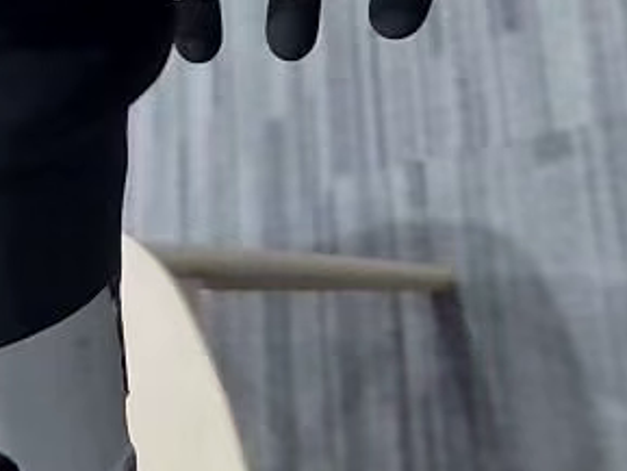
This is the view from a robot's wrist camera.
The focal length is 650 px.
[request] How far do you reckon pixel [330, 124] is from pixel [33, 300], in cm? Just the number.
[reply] 68.1
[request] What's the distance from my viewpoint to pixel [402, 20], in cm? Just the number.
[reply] 17.6
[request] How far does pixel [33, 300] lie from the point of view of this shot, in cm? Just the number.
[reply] 6.9
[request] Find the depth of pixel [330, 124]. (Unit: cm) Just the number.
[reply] 73.6
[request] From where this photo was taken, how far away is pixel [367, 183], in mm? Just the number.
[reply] 704
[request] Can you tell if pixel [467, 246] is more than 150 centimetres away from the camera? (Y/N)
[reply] N.
